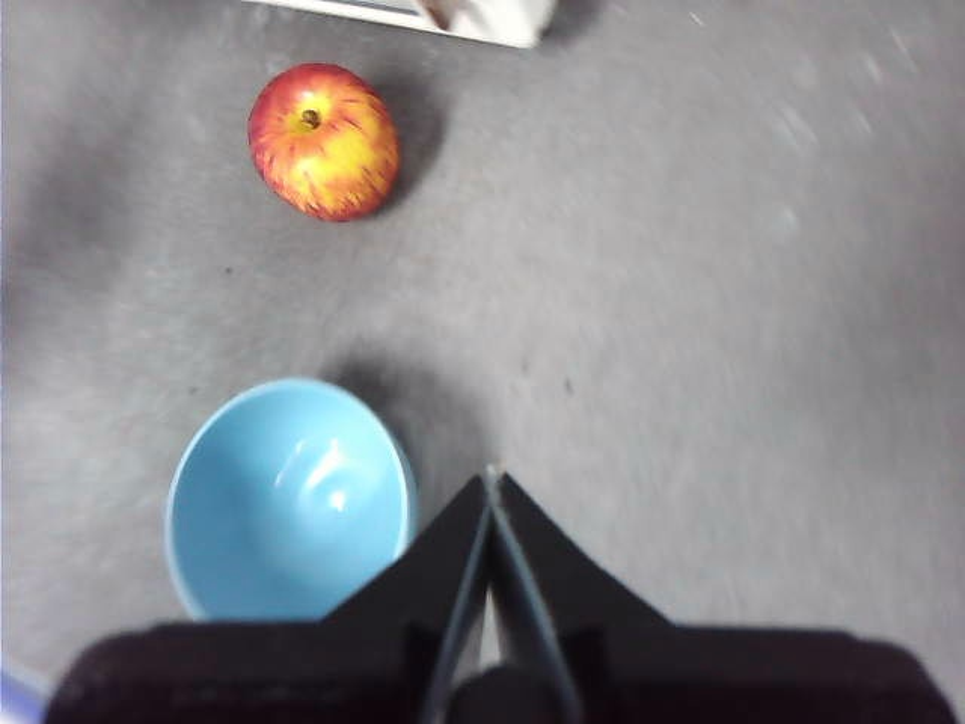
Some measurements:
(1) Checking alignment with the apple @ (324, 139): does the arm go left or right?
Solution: left
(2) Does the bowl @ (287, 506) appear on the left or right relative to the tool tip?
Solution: left
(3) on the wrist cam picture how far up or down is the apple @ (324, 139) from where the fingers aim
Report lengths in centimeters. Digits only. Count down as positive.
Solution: -5.3
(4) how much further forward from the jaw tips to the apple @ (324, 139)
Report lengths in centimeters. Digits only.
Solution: 23.3
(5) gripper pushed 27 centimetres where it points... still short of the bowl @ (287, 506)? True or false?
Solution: false
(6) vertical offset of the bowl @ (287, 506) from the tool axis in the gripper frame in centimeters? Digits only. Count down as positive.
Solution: 13.4
